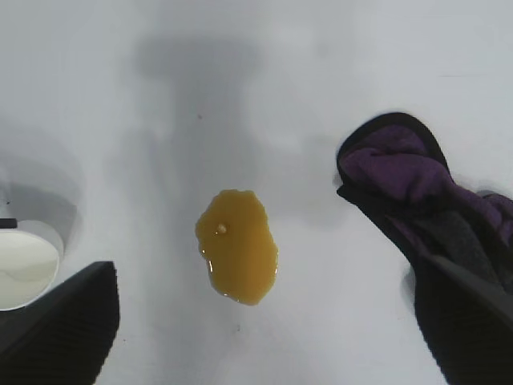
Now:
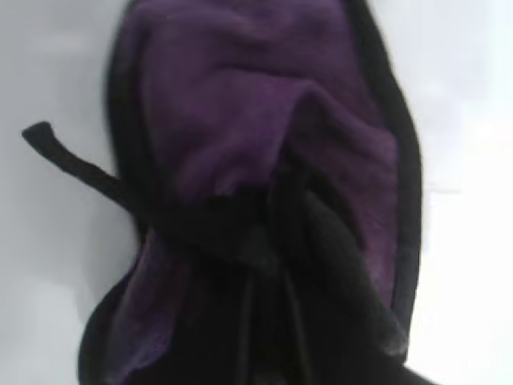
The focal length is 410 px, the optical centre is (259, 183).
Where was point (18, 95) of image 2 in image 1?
[128, 201]
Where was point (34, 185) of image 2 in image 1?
[137, 235]
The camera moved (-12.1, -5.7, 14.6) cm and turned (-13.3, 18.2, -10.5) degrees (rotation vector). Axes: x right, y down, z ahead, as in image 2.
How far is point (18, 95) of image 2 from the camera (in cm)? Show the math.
Same point in image 1: (128, 201)
Lens distortion: small
With the camera's turn undone = (128, 201) rotated by (13.3, -18.2, 10.5) degrees = (-36, 56)
Disparity in x = -36 - 18 = -54 px
Pixels from centre = -36 - 259 = -295 px
Depth = (focal length * move right - pixels from centre * move ahead) / disparity = (410 * (-12.1) - (-295) * 14.6) / (-54) = (-4961 - (-4307)) / (-54) = -654 / (-54) = 12.1 cm
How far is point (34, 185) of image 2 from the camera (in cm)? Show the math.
Same point in image 1: (137, 235)
Lens distortion: small
With the camera's turn undone = (137, 235) rotated by (13.3, -18.2, 10.5) degrees = (-26, 99)
Disparity in y = 99 - 185 = -86 px
Pixels from centre = 99 - 183 = -84 px
Depth = (focal length * move down - pixels from centre * move ahead) / disparity = (410 * (-5.7) - (-84) * 14.6) / (-86) = (-2337 - (-1226.4)) / (-86) = -1110.6 / (-86) = 12.9 cm
